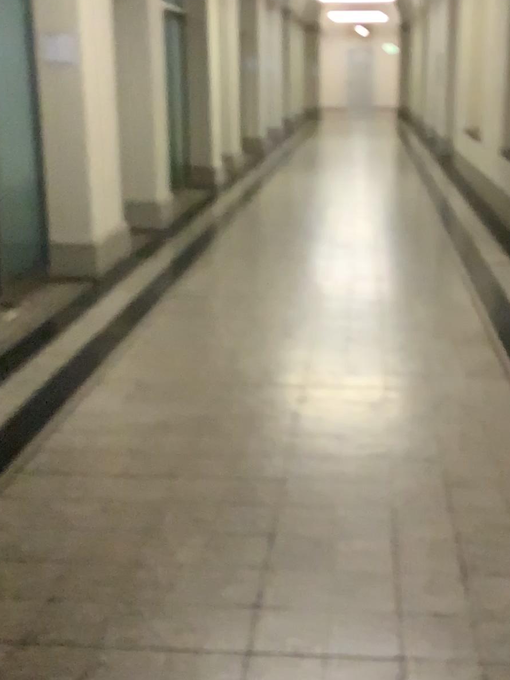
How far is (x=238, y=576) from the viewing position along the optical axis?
9.10 ft

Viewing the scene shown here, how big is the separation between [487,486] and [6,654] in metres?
1.71

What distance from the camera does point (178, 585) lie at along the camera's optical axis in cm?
274

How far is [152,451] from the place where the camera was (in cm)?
364

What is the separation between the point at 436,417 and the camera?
12.8ft

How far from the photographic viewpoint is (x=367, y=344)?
4.81m

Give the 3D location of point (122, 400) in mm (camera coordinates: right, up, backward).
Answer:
(-593, -267, -4156)

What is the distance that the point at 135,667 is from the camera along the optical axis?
2400mm

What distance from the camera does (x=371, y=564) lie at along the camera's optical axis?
2814mm

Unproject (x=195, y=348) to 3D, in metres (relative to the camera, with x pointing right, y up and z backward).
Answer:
(-0.31, -0.04, -4.79)

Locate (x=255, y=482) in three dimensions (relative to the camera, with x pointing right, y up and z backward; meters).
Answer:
(0.00, -0.51, -3.37)

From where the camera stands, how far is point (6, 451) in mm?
3673

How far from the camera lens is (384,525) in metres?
3.04
